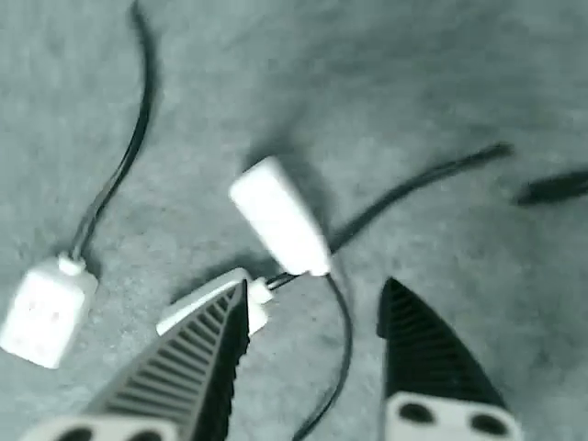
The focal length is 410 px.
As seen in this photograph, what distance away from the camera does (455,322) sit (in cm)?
21.6

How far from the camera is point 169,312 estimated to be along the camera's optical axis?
206 millimetres

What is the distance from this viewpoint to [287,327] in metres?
0.22

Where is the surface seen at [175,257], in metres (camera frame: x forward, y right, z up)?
(0.207, -0.058, -0.018)

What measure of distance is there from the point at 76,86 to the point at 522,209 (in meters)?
0.21

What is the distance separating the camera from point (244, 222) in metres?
0.20

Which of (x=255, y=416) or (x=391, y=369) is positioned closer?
(x=391, y=369)

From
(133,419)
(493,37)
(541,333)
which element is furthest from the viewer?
(541,333)

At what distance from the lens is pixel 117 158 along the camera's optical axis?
0.635 feet

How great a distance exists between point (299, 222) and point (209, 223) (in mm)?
50

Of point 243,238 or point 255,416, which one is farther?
point 255,416

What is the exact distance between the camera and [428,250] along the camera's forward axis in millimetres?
205

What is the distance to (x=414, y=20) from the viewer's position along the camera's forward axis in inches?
7.00

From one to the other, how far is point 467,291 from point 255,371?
11.8cm

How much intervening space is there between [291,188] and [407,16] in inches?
3.49

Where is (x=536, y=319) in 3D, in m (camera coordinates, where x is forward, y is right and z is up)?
(0.215, 0.126, -0.051)

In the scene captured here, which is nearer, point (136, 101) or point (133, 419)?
point (133, 419)

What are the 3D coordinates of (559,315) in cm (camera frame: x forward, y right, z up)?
(21.5, 13.8, -4.9)

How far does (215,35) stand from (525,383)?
0.24 metres

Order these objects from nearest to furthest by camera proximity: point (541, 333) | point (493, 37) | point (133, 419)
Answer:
point (133, 419) → point (493, 37) → point (541, 333)

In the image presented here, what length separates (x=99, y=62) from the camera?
183 millimetres

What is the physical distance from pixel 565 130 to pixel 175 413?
200 millimetres

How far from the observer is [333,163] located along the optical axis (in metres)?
0.19
